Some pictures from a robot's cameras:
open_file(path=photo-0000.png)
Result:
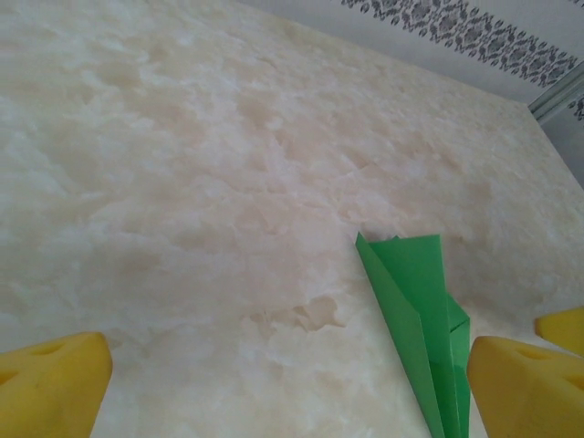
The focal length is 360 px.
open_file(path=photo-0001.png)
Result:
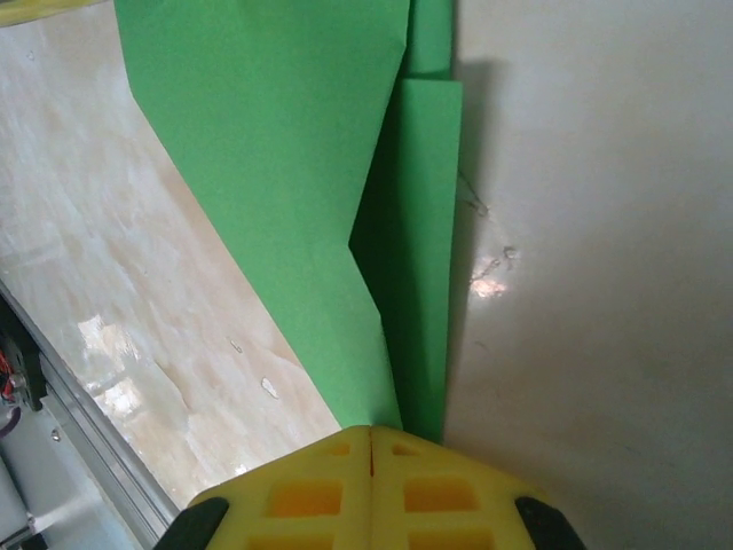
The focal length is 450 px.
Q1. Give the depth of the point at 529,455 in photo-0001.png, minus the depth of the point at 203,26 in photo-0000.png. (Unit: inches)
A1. -13.5 inches

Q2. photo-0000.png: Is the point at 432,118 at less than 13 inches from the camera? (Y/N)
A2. N

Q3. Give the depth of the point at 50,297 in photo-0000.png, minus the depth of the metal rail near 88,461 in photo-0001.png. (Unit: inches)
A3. -3.2 inches

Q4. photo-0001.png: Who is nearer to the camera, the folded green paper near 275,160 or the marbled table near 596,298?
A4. the marbled table

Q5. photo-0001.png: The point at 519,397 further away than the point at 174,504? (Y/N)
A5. N

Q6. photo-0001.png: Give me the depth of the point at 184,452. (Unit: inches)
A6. 7.1 inches

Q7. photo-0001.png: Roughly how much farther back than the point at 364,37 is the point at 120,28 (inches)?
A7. 1.9 inches

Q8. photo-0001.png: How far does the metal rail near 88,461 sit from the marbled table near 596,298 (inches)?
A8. 13.4 inches

